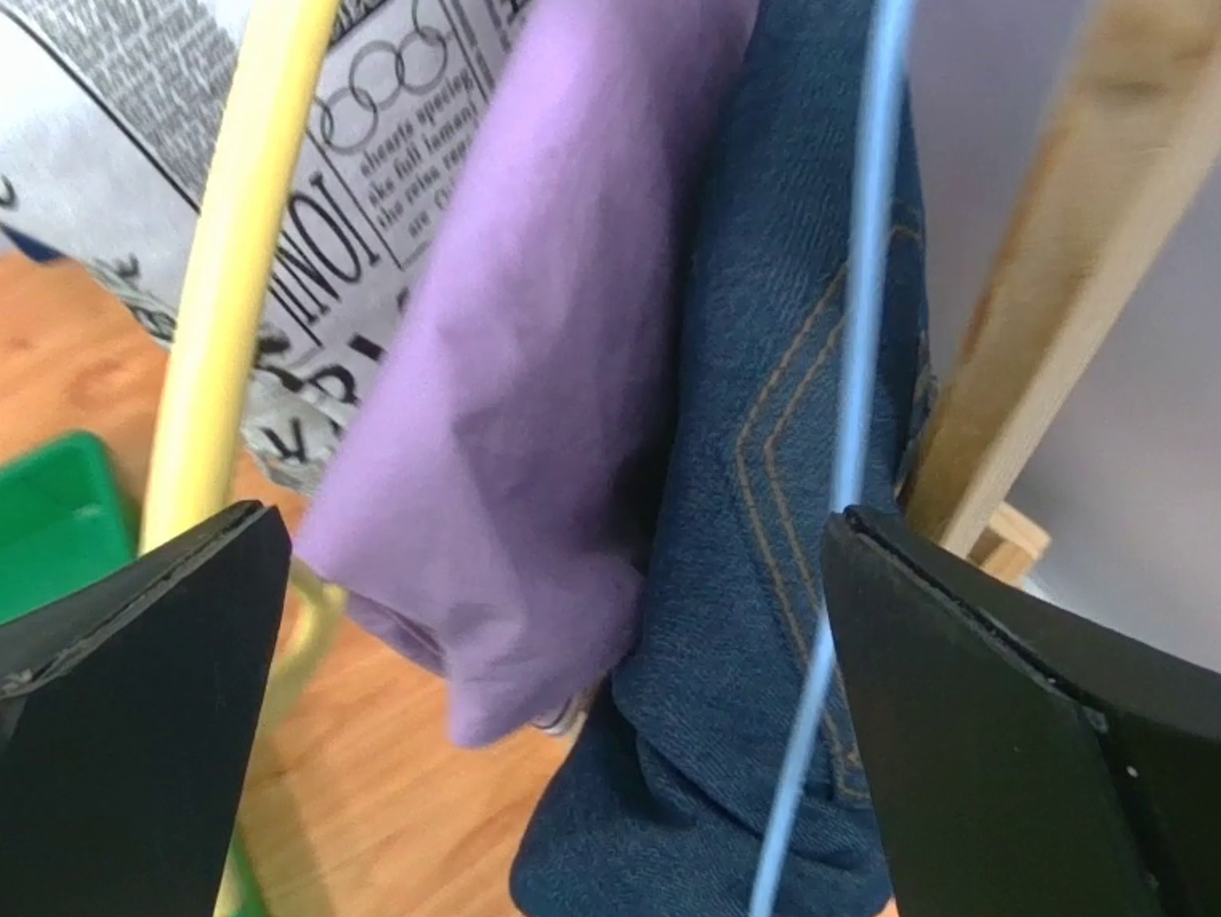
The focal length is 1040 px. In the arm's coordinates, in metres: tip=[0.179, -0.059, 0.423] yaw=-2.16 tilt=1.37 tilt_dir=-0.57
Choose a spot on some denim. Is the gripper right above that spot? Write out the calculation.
Denim: pixel (651, 813)
Going straight down, the gripper lands at: (606, 711)
Error right in the image ≈ 0.010 m
Error up in the image ≈ -0.026 m
Image right, in the arm's axes = (cos(yaw), sin(yaw)) = (cos(-2.16), sin(-2.16)) = (-0.556, -0.831)
Image up, in the arm's axes = (-sin(yaw), cos(yaw)) = (0.831, -0.556)
Move = error right × image right + error up × image up = 0.010 × (-0.556, -0.831) + (-0.026) × (0.831, -0.556) = (-0.027, 0.006) m
New position = tip + move = (0.179, -0.059) + (-0.027, 0.006) = (0.152, -0.053) m
Distance to move = √((-0.027)² + 0.006²) = 0.028 m
Lined up (within 0.02 m)? 0.028 ≥ 0.02, so no
